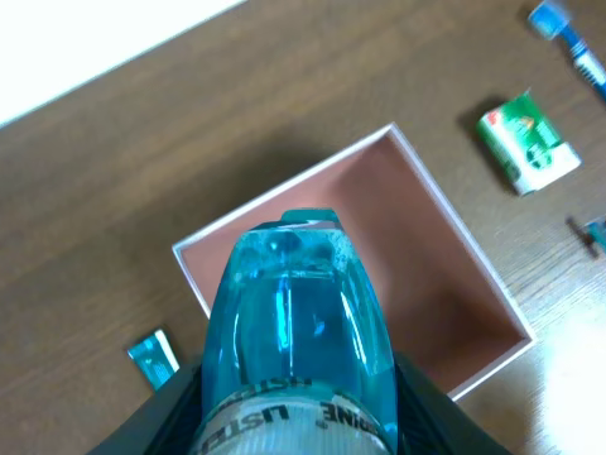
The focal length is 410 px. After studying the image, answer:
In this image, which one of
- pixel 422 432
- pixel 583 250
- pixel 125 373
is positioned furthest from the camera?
pixel 583 250

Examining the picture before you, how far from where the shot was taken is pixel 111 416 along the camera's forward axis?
0.356 m

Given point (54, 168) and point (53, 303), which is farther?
point (54, 168)

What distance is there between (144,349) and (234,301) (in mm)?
324

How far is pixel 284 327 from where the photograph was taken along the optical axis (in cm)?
7.2

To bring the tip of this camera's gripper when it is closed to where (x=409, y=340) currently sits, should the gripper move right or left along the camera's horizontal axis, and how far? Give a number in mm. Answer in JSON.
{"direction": "right", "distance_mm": 98}

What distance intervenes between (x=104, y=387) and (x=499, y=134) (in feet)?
1.417

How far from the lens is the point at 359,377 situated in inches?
2.81

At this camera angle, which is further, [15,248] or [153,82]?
[153,82]

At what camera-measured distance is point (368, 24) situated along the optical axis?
0.440 m

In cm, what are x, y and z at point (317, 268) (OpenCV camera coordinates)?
(0.3, 0.8, 7.5)

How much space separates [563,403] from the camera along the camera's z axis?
36.8cm

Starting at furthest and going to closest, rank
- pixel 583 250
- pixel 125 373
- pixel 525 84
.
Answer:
pixel 525 84 → pixel 583 250 → pixel 125 373

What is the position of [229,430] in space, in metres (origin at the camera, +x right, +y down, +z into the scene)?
(-0.011, 0.031, 0.063)

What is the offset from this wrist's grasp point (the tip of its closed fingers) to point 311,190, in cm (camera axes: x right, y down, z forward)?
(0.8, -6.7, 26.5)

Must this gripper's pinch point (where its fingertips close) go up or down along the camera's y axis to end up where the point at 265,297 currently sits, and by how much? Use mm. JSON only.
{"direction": "up", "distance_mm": 21}

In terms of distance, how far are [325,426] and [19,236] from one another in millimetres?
423

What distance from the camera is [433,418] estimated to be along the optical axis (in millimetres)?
63

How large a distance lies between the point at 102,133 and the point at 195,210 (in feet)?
0.408

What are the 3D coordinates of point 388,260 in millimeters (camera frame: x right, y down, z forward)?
(80, 32, 387)

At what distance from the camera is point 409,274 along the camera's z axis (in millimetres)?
385

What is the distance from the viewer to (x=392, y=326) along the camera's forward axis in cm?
37.5

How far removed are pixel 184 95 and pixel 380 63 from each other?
0.677 ft

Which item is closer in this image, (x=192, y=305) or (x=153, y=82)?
(x=192, y=305)

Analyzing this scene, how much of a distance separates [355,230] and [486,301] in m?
0.130

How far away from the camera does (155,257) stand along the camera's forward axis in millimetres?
384

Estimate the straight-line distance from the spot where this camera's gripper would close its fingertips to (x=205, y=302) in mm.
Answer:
209
